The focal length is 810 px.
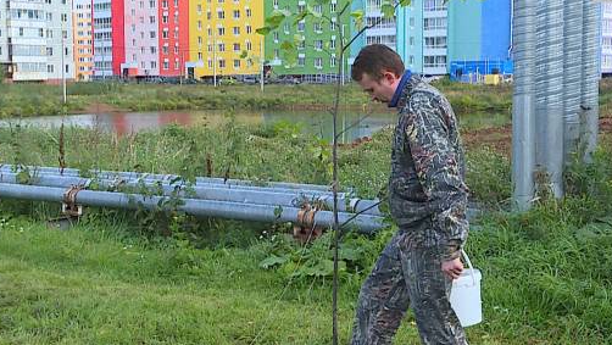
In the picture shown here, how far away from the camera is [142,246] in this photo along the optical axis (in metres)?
8.20

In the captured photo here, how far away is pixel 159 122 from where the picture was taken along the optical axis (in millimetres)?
37397

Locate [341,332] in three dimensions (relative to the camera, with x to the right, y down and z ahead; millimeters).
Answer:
(246, 1100, 5560)

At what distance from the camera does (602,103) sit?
1286 inches

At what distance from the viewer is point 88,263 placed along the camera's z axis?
25.4 ft

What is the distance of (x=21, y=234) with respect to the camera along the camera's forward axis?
884 cm

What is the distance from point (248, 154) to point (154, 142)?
3.73 m

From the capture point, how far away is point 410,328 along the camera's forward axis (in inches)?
221

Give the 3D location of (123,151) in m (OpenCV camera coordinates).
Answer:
(-2.91, -0.33, 12.74)

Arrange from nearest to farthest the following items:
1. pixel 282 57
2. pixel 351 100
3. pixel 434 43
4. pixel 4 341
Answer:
pixel 282 57
pixel 4 341
pixel 351 100
pixel 434 43

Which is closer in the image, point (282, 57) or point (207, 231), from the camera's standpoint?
point (282, 57)

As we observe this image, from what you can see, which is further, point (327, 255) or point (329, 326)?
point (327, 255)

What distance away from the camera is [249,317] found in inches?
230

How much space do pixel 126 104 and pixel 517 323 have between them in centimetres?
5107

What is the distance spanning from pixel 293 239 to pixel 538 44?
2726 mm

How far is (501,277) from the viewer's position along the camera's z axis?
237 inches

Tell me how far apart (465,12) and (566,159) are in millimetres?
61368

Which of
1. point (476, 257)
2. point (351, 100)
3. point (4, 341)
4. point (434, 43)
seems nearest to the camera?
point (4, 341)

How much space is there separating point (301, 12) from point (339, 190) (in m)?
3.93

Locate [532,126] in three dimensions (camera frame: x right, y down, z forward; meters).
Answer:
(1.90, -0.39, 6.94)

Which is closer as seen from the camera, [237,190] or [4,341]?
[4,341]

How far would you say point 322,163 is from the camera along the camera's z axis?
4886 millimetres

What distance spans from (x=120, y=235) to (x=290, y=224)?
2.14 metres
